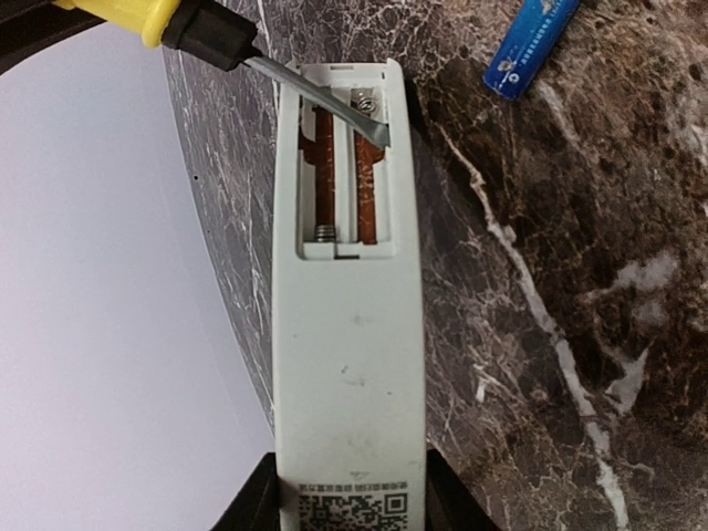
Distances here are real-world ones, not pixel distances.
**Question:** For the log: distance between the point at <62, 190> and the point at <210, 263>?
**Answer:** 262 millimetres

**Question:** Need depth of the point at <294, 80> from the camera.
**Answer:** 86 millimetres

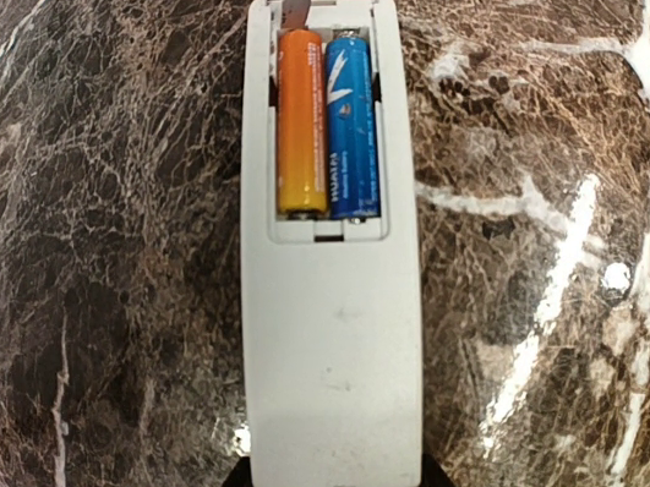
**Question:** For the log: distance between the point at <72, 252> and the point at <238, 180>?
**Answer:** 58 millimetres

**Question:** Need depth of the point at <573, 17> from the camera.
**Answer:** 101 millimetres

